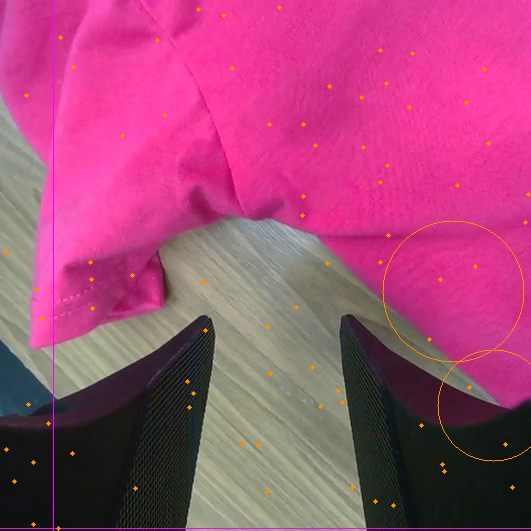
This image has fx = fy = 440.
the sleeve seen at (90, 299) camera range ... 18.1 cm
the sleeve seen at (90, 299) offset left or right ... 7.8 cm left
